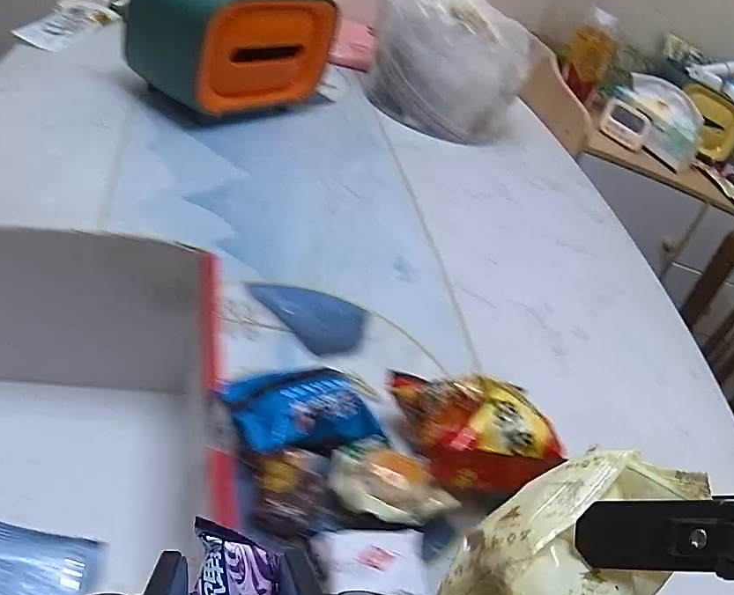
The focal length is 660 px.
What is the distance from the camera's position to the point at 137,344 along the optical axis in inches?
13.60

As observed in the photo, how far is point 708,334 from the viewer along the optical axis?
1.099m

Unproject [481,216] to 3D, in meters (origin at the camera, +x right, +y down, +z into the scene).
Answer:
(0.121, -0.087, 0.686)

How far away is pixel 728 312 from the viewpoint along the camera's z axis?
107.0 cm

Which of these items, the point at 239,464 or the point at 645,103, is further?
the point at 645,103

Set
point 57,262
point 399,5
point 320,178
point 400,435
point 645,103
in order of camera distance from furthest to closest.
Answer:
point 645,103
point 399,5
point 320,178
point 400,435
point 57,262

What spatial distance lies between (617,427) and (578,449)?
0.059 metres

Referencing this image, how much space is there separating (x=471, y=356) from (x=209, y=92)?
0.354 metres

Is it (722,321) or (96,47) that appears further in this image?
(722,321)

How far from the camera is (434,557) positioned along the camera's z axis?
353 mm

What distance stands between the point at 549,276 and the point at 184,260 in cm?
41.9

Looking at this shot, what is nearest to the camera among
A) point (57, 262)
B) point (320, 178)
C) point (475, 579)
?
point (475, 579)

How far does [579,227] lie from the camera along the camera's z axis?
75.5 cm

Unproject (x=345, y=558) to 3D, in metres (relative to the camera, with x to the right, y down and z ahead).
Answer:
(-0.008, 0.130, 0.312)

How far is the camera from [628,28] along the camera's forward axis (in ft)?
3.749

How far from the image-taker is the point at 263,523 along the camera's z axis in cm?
32.7

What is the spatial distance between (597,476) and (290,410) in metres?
0.198

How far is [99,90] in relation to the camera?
0.660 meters

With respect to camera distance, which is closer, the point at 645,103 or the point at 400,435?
the point at 400,435

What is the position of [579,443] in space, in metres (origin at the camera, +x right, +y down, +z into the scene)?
(0.162, 0.102, 0.470)

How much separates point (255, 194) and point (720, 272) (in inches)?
33.68

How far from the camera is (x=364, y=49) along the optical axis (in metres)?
0.971
